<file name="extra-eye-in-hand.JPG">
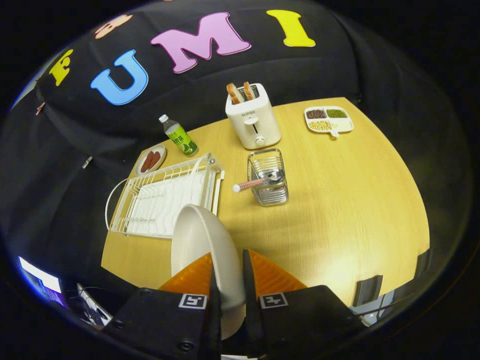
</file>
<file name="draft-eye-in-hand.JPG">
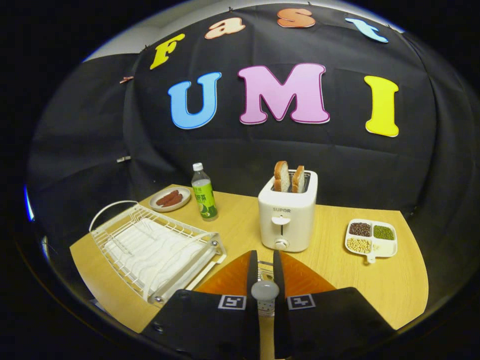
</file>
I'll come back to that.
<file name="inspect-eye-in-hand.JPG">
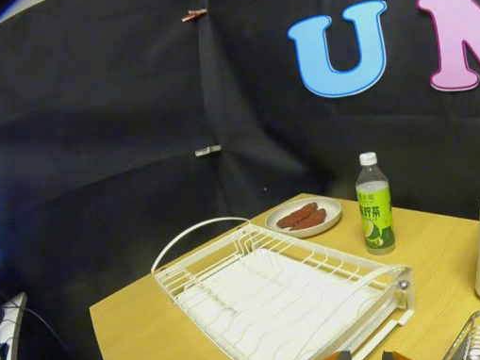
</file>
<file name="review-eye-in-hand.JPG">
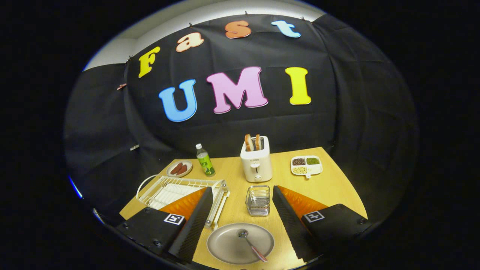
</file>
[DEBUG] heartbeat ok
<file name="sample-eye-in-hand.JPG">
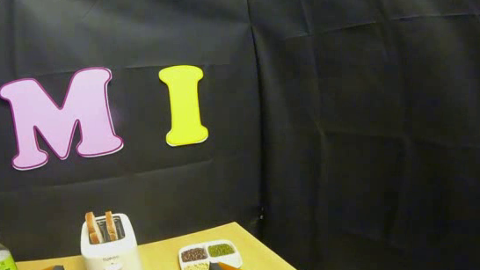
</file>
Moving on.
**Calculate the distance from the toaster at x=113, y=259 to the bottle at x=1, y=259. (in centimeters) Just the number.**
26.7

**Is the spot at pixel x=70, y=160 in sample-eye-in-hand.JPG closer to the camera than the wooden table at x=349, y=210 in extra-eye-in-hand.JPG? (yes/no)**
No

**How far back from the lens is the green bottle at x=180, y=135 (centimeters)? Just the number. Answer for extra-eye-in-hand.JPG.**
50.9

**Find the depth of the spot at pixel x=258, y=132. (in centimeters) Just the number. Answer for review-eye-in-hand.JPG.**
79.3

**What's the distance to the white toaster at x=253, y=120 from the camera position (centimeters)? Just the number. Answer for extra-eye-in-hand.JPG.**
38.8

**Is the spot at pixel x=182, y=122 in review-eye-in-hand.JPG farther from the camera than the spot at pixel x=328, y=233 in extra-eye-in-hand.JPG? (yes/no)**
Yes

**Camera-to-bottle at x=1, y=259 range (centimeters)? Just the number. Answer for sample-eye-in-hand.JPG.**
40.0

